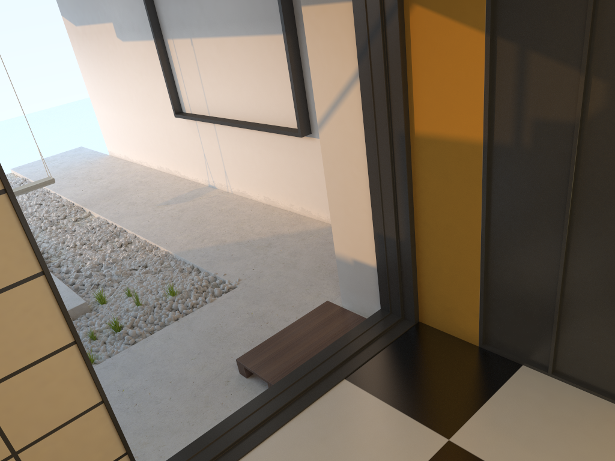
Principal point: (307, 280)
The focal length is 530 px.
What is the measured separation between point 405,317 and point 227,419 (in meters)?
1.10

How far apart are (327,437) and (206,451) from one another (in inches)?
20.7

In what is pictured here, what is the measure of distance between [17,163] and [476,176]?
36.2 feet

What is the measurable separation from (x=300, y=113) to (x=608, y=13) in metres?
2.58

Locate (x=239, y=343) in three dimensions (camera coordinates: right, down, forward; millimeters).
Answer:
(-405, 374, 3176)

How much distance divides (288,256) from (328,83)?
5.49ft

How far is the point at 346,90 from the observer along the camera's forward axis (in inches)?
99.4

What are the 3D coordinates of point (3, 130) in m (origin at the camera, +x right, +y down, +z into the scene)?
(-8.19, -4.04, 14.27)

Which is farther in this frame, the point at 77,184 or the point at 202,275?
the point at 77,184

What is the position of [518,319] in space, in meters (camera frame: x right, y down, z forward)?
(0.95, 0.17, 2.40)

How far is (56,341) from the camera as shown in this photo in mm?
1662

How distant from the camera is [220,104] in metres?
4.83

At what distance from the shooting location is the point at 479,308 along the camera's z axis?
8.25ft

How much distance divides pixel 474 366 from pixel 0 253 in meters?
2.00

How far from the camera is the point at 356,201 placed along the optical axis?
2.82 meters

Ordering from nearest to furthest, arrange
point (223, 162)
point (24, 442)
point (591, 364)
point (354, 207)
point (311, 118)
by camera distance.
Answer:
point (24, 442)
point (591, 364)
point (354, 207)
point (311, 118)
point (223, 162)

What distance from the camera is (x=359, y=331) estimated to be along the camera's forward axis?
2871 mm

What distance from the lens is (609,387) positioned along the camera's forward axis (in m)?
2.20

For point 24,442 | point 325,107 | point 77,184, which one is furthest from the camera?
point 77,184

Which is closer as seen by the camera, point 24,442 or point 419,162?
point 24,442

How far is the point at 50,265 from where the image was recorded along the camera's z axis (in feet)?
15.4

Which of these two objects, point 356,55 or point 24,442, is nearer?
point 24,442

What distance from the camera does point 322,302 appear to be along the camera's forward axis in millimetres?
3426
